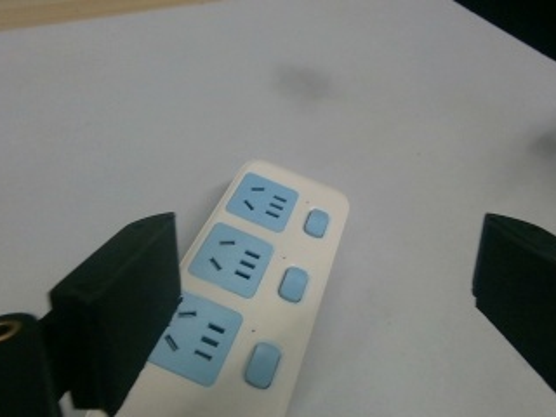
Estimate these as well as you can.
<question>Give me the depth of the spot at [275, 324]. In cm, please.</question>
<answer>17.6 cm</answer>
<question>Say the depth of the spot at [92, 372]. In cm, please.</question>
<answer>6.7 cm</answer>
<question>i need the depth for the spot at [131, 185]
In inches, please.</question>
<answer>9.6 in</answer>
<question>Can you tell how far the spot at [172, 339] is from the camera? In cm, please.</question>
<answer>16.3 cm</answer>
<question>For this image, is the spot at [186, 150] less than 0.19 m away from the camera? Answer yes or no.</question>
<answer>No</answer>
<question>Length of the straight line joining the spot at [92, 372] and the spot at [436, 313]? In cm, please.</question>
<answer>21.1 cm</answer>
